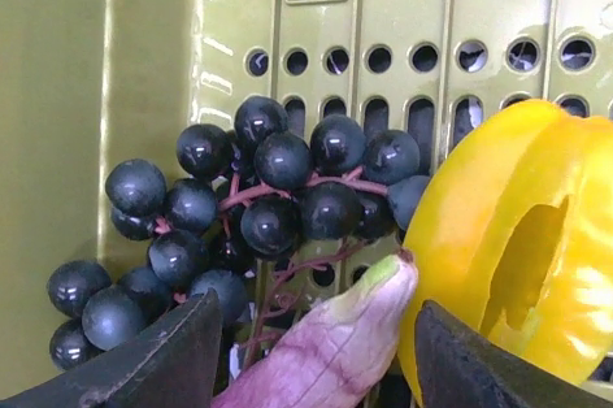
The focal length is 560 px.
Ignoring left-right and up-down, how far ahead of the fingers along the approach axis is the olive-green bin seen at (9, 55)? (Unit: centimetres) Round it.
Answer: About 6 centimetres.
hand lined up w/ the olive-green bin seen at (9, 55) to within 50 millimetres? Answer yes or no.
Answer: No.
